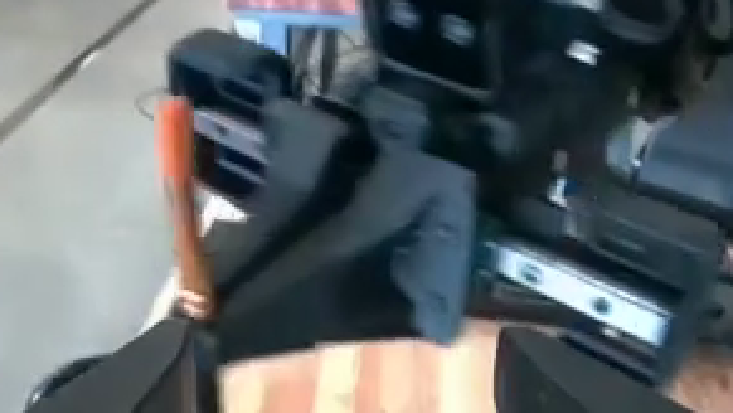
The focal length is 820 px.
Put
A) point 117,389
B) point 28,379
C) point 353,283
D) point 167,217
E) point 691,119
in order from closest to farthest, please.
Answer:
point 117,389 → point 353,283 → point 691,119 → point 28,379 → point 167,217

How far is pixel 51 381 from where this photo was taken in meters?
0.490

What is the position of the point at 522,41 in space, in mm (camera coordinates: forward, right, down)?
(229, 42, -45)

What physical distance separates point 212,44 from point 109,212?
2.320 metres

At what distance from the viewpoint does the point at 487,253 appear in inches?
9.00

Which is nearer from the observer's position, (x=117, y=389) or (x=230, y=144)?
(x=117, y=389)

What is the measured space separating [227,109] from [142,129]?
289.7 centimetres

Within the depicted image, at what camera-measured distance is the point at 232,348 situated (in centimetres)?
20.1

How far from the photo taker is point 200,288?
195 millimetres

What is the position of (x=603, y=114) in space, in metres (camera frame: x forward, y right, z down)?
(0.279, 0.077, -0.030)

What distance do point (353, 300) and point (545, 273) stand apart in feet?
0.169

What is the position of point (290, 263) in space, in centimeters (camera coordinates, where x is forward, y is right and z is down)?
(21.0, -2.0, 1.5)

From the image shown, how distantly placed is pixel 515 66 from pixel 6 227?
2400 millimetres

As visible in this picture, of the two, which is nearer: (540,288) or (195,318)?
(195,318)

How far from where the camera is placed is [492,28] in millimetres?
219

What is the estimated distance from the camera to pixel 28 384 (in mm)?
1769

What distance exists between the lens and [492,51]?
0.731ft

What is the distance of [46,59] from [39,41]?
0.903 feet

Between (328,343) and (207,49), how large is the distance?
113 mm

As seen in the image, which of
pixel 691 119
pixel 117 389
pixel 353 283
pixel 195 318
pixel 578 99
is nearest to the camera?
pixel 117 389

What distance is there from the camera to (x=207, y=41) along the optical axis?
0.279 meters

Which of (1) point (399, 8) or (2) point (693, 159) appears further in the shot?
(2) point (693, 159)

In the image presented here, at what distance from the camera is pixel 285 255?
8.41 inches
